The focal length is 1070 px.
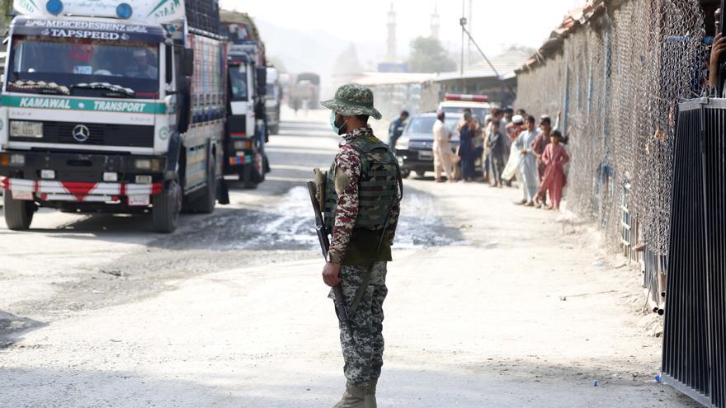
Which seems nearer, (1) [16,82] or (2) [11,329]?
(2) [11,329]

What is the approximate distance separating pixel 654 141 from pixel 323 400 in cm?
355

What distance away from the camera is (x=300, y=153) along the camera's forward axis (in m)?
36.4

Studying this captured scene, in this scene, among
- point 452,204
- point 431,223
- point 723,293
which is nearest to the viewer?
point 723,293

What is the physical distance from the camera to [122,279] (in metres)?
10.8

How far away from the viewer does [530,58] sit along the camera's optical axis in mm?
26406

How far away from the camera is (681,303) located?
6.08m

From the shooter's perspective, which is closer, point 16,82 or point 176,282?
point 176,282

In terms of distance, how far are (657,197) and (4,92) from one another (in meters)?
8.73

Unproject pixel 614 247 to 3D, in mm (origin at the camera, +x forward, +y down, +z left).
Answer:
(11703, 478, -2745)

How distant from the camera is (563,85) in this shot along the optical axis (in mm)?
18812

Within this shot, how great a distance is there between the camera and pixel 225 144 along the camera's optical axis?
1958 centimetres

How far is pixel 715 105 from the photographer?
5508 millimetres

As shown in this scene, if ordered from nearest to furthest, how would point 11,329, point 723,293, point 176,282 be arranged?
point 723,293
point 11,329
point 176,282

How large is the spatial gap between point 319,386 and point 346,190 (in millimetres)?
1430

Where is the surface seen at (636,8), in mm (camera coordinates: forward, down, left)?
(9617, -1756, -2456)

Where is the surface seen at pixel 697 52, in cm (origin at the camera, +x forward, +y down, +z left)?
(738, -105, -231)

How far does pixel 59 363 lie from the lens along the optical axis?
6.82m

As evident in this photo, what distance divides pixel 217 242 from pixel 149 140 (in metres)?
1.59

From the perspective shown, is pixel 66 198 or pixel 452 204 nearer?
pixel 66 198

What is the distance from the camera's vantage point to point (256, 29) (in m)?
30.8

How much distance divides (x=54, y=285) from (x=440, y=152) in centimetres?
1514

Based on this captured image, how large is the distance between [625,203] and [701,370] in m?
5.31
